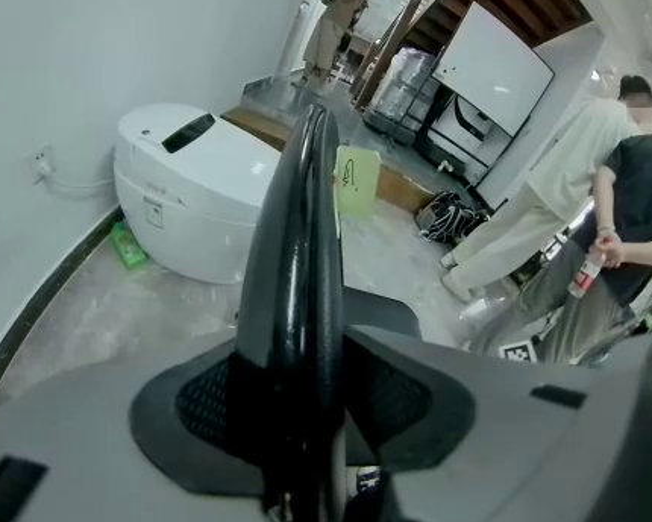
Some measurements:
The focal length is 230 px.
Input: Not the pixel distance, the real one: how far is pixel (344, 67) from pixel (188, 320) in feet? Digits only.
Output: 20.9
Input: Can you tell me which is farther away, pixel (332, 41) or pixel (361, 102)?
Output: pixel (361, 102)
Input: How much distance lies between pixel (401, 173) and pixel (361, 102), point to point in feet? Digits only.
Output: 6.8
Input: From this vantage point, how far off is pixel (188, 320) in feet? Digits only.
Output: 2.4
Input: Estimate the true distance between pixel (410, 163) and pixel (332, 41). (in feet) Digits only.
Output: 6.4
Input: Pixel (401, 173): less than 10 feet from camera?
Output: yes
